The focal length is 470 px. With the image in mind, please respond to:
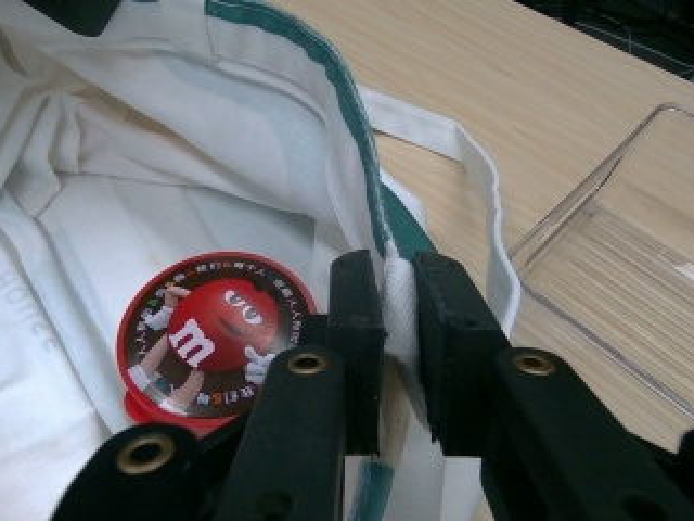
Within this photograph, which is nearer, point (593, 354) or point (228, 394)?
point (228, 394)

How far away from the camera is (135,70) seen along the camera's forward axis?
21.3cm

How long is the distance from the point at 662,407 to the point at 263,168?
22.0cm

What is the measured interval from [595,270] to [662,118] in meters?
0.086

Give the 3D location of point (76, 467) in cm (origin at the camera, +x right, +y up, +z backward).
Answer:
(-10.0, -7.7, -17.5)

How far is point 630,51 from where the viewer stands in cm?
152.6

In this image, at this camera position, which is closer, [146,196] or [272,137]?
[272,137]

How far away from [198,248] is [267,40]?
4.84 inches

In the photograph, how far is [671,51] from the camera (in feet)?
5.077

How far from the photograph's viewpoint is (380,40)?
0.400 meters

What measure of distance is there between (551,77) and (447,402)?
1.253 ft

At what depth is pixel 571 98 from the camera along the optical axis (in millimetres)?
365

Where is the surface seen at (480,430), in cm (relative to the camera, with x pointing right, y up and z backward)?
(2.2, -2.8, -7.7)

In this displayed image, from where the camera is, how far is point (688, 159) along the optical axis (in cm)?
33.2

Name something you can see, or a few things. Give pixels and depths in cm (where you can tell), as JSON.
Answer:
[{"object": "clear plastic tray", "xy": [673, 283]}, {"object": "red-lidded candy jar", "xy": [207, 335], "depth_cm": 14.9}]

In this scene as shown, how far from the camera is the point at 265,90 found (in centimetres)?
19.5

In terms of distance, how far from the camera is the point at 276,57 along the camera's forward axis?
0.603 ft

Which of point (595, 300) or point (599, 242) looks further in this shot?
point (599, 242)
